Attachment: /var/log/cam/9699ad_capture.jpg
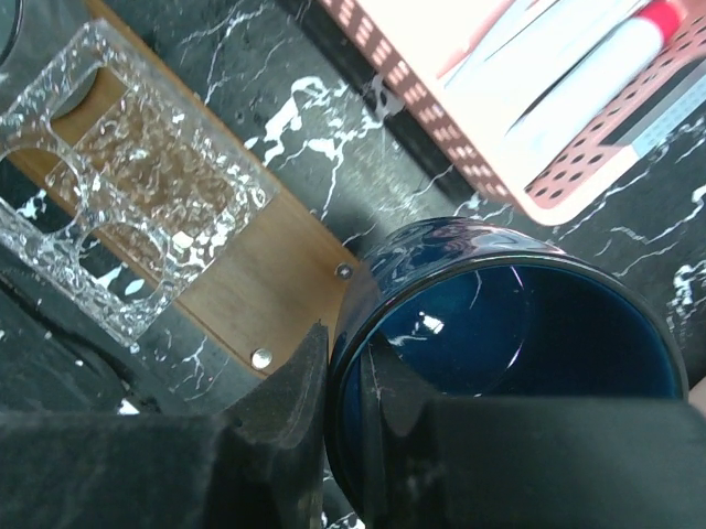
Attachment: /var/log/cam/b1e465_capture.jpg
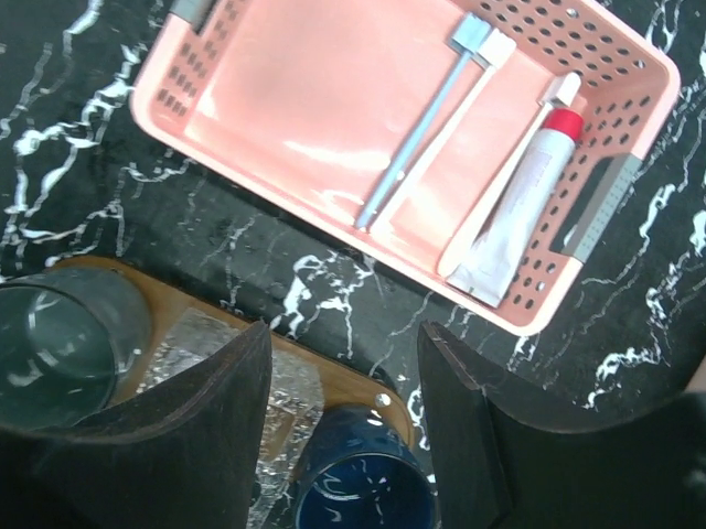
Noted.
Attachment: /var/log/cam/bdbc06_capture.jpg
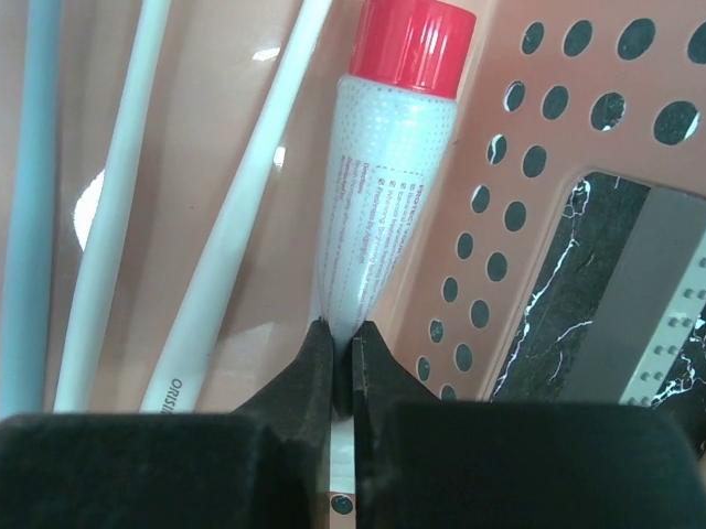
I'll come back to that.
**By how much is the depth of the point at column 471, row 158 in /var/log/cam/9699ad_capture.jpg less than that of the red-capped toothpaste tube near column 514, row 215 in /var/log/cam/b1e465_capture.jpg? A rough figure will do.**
9 centimetres

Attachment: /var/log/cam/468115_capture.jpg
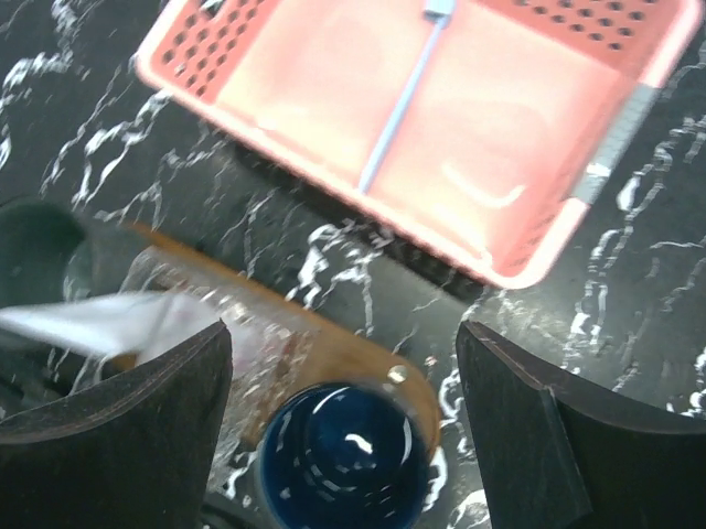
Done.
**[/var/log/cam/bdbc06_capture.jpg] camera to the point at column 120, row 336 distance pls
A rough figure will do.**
14 centimetres

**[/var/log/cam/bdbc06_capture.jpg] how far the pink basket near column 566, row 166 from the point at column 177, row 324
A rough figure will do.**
12 centimetres

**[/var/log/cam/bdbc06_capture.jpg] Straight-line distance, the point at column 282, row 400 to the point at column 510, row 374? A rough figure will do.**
7 centimetres

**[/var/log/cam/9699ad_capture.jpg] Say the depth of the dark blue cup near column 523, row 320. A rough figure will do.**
19 centimetres

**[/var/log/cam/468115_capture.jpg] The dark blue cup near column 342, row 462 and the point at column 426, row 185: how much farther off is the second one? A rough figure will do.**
6 centimetres

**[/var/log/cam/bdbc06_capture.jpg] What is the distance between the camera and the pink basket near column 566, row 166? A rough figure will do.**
11 centimetres

